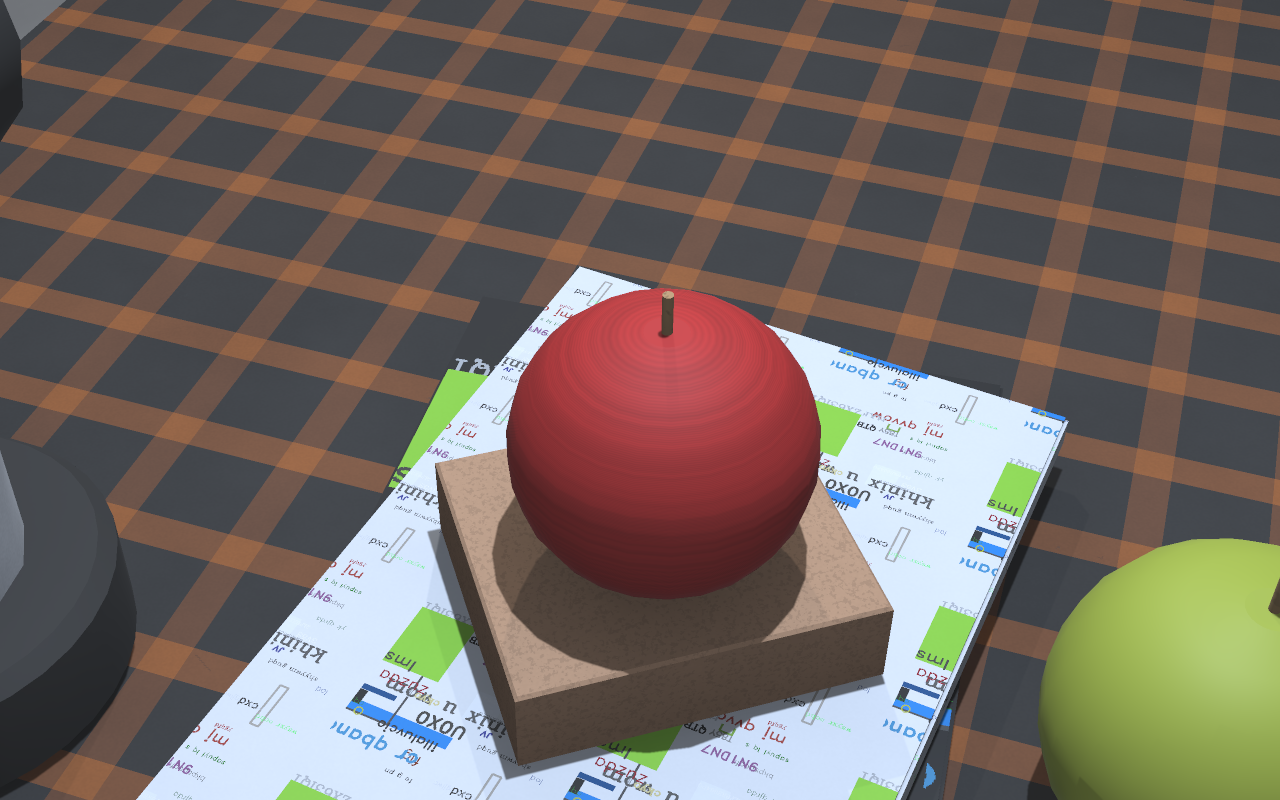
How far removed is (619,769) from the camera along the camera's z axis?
40.2cm

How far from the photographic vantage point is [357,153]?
2.035 feet

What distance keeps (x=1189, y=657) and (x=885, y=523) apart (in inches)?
4.43

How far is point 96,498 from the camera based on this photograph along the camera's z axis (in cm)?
44.6

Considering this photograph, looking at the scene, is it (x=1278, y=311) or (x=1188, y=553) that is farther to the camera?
(x=1278, y=311)

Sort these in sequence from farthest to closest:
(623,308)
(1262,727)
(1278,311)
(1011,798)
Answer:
(1278,311), (1011,798), (623,308), (1262,727)

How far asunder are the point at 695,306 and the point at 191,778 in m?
0.156

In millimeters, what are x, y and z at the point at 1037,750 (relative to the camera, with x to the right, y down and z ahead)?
(98, 86, 433)

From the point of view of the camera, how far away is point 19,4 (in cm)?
202.1

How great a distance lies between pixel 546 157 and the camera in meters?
0.620

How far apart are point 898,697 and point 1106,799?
0.062 meters

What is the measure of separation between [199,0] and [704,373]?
0.408 m

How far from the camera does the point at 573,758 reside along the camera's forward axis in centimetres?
40.4

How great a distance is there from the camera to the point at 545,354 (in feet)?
1.269

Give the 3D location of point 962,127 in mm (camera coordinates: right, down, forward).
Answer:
(117, -99, 638)

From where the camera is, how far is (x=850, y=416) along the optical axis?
1.613ft

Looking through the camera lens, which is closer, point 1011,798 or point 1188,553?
point 1188,553

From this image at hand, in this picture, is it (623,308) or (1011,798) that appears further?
(1011,798)

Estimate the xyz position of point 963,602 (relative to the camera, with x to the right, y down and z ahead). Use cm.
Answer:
(8.1, 5.1, 44.1)

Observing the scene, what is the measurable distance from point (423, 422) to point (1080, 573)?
0.614 ft

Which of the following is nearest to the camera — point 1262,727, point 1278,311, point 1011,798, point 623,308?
point 1262,727

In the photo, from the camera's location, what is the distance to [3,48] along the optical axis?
350 mm
